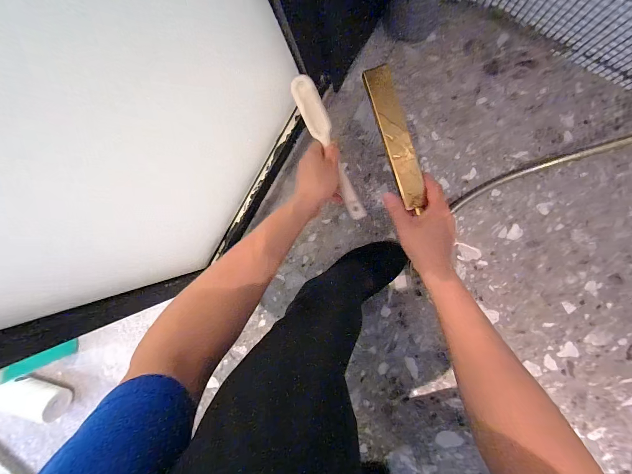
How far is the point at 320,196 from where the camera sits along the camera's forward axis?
0.346 metres

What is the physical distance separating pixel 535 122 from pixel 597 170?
12.7 centimetres

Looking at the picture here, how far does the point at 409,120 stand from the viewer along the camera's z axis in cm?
50.6

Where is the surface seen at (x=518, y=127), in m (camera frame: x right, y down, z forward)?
(0.364, -0.196, 0.486)

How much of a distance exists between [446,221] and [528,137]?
299mm

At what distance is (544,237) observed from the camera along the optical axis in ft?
1.574

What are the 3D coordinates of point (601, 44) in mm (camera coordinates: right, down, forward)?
(439, -296, 415)

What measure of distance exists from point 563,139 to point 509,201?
13.6 cm

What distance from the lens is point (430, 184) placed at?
0.373m

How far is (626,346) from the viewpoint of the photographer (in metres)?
0.474

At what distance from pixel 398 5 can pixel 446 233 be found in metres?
0.417

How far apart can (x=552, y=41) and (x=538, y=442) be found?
59.2 cm

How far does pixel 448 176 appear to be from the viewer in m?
0.497

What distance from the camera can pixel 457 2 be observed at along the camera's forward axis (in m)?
0.471

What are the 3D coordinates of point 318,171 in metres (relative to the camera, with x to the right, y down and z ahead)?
(0.004, -0.085, 0.349)

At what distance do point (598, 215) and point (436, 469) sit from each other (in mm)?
564

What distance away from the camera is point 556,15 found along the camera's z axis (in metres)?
0.411

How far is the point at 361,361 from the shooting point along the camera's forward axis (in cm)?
55.0
